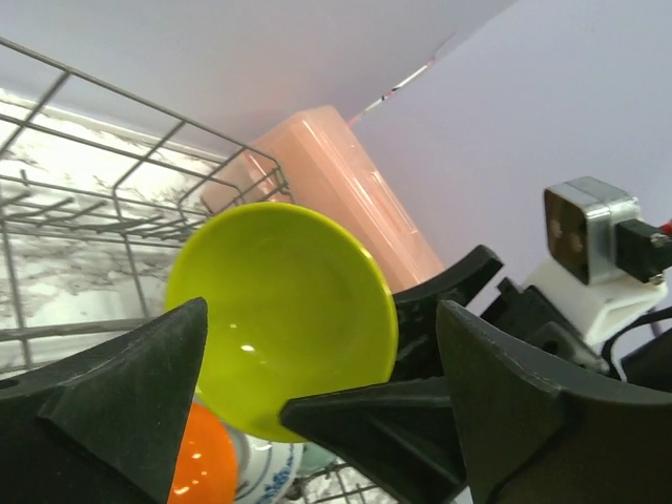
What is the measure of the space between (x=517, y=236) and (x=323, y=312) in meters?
0.633

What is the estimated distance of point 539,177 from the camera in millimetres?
723

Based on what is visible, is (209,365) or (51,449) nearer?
(51,449)

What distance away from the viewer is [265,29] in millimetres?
539

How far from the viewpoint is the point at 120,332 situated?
41.9cm

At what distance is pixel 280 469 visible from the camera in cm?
33.7

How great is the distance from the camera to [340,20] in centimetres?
58.7

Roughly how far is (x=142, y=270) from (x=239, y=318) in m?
0.323

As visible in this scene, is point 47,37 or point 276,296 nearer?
point 276,296

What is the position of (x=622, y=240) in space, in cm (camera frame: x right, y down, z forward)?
(12.0, -0.7, 17.3)

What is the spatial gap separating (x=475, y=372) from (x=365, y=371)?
0.089 metres

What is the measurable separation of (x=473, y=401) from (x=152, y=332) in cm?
8.7

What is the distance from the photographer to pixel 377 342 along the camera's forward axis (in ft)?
0.612

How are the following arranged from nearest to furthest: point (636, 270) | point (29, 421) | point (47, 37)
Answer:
1. point (29, 421)
2. point (636, 270)
3. point (47, 37)

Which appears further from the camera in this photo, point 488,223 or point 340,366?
point 488,223

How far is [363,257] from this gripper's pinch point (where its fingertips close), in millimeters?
36

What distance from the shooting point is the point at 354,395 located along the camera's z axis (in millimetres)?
173

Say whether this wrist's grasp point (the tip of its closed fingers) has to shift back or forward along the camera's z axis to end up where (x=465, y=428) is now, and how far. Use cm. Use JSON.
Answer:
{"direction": "back", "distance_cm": 3.5}

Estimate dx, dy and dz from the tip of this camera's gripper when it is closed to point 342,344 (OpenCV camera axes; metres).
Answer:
(0.008, 0.024, 0.054)

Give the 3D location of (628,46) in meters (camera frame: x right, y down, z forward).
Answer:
(0.468, -0.341, 0.659)

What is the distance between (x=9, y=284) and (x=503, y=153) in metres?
0.733

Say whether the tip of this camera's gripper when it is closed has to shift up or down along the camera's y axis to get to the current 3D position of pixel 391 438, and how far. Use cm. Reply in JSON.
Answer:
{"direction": "down", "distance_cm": 5.8}

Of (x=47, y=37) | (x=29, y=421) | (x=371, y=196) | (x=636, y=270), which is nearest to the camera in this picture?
(x=29, y=421)

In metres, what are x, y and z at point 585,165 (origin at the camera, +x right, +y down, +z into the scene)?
(0.418, -0.156, 0.693)

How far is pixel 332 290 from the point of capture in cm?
19.9

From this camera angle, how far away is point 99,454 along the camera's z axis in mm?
82

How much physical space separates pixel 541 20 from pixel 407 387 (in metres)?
0.777
